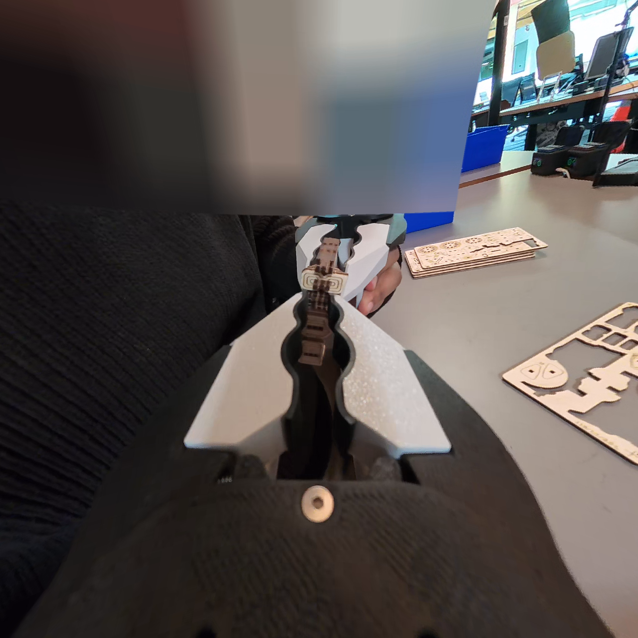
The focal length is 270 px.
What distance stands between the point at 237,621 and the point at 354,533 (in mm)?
20

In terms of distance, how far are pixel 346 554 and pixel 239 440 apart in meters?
0.033

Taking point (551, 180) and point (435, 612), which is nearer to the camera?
point (435, 612)

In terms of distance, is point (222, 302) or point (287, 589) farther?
point (222, 302)

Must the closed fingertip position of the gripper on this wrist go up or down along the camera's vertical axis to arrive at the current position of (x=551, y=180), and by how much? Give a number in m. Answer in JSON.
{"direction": "up", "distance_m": 0.313}

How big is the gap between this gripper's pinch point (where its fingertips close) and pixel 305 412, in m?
0.145

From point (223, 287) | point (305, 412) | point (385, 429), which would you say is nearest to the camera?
point (385, 429)

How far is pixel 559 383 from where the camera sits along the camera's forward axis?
0.709 ft

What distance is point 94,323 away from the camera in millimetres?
136

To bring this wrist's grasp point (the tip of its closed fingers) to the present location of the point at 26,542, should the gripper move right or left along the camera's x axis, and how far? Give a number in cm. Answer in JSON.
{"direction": "left", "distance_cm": 13.7}

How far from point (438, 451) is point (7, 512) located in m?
0.173

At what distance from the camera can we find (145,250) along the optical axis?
6.36 inches

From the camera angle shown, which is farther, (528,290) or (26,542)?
(528,290)

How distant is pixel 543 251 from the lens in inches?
15.29

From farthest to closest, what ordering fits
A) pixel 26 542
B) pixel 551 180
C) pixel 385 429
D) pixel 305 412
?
pixel 551 180 > pixel 305 412 > pixel 26 542 > pixel 385 429

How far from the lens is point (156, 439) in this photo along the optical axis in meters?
0.065

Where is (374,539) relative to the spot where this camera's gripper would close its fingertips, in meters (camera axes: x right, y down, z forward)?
(0.009, 0.052, -0.107)

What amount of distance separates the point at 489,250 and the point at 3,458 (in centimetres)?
51.6

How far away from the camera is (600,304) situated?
27.7 cm

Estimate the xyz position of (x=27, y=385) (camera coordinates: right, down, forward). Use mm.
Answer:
(-119, 27, 109)

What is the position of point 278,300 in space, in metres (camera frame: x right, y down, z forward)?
(-0.058, -0.026, 0.379)

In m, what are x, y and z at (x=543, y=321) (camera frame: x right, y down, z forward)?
(0.233, 0.003, 0.278)

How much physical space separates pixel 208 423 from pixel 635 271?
0.460 m

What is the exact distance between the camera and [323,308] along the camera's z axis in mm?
141

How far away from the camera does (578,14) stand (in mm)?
4232

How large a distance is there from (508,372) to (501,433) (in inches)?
2.41

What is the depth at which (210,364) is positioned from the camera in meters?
0.086
